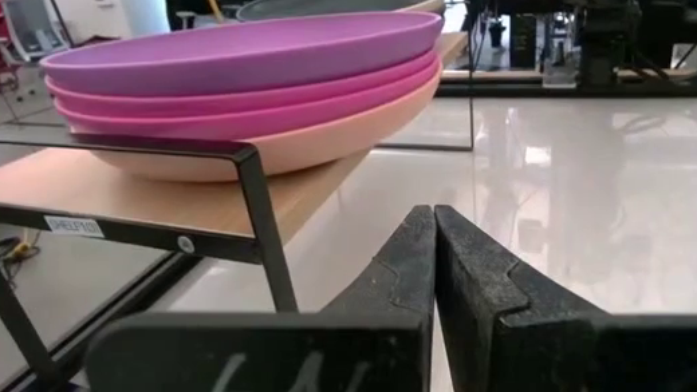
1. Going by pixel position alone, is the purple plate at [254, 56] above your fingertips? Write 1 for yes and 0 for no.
1
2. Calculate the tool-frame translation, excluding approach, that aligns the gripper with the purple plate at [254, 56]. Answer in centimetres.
left by 5.8 centimetres / up by 3.7 centimetres
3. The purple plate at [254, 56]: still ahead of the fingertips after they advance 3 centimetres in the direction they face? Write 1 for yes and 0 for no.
1
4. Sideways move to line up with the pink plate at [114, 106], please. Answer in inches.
left by 4.4 inches
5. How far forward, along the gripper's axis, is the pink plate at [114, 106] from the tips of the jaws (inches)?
2.2 inches
